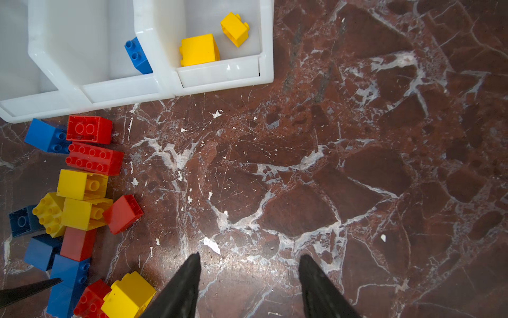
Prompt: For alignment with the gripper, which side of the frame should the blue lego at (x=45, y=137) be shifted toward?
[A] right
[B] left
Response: A

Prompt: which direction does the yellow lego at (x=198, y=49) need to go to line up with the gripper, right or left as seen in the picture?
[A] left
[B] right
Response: B

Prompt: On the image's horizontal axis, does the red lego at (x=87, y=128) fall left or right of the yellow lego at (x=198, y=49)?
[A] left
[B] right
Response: A

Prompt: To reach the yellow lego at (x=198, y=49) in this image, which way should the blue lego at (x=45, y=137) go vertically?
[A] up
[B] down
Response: A

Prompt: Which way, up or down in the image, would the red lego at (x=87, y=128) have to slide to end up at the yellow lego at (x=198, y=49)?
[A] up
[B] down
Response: A

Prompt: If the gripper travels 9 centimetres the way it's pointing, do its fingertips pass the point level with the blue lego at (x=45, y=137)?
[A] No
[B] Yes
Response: A

